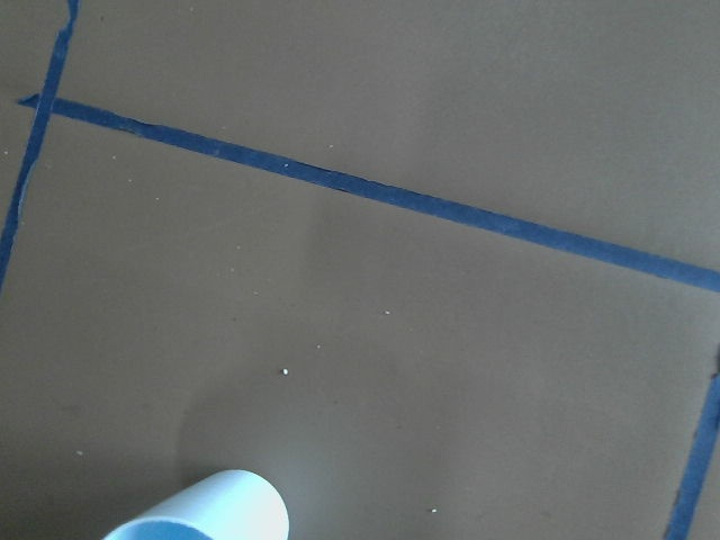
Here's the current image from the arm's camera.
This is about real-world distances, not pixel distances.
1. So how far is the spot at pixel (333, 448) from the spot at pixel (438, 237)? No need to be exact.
5 inches
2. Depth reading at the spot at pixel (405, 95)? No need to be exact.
11 inches
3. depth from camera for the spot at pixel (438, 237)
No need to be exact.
11 inches
